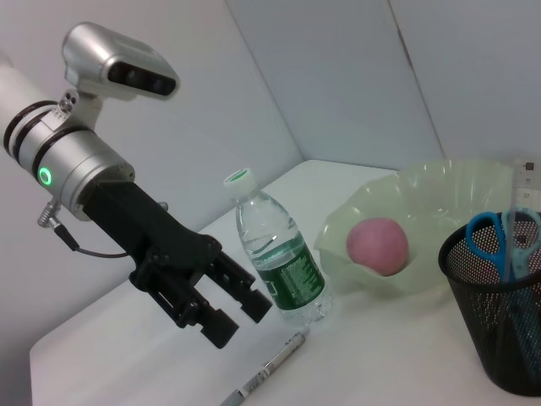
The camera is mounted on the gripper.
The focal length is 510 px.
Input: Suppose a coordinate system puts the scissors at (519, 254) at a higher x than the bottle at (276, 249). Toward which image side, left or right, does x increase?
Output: right
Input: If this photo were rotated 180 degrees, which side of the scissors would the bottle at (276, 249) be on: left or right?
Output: right
